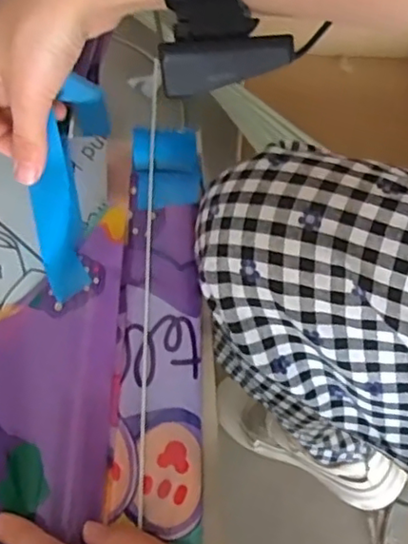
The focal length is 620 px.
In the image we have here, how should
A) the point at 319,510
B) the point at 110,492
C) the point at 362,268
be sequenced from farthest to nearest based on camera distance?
the point at 319,510, the point at 110,492, the point at 362,268

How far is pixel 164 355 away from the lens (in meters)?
0.36

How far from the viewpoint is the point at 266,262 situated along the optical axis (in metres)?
0.30

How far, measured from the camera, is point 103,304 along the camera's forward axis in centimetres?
37.4

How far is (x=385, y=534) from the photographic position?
0.75 m

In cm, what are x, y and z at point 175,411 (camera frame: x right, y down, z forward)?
(-1.6, 7.9, 35.1)

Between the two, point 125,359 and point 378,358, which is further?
point 125,359

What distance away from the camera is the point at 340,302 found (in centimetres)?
29.7

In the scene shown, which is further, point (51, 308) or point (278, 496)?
point (278, 496)

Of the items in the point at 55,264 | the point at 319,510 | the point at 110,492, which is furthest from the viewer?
the point at 319,510

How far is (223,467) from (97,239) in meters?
0.47

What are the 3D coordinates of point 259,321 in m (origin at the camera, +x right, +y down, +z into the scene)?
(0.029, 0.026, 0.325)

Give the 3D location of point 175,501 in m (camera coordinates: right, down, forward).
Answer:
(-0.015, 0.125, 0.339)

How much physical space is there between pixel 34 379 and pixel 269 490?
48.4 cm

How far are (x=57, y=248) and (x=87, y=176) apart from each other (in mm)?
58

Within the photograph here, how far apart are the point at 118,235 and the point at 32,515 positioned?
0.17m

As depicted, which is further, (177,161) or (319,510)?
(319,510)

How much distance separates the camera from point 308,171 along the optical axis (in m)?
0.31

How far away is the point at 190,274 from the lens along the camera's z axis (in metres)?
0.37

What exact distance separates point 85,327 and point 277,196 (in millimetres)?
143

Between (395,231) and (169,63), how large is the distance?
0.477ft

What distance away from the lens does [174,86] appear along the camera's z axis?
33.2cm

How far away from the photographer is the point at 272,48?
32.2 cm
